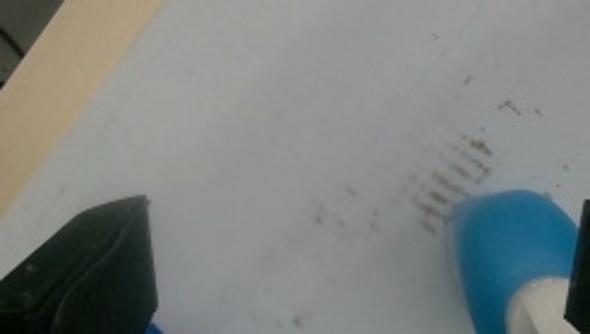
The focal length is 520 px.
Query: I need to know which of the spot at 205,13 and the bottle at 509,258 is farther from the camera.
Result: The spot at 205,13.
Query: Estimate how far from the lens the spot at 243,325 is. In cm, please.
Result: About 38.7 cm.
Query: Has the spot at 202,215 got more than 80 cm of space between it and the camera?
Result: No.
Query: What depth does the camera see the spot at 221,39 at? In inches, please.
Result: About 16.1 in.
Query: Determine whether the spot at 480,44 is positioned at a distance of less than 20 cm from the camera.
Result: No.
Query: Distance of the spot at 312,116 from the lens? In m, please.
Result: About 0.388 m.
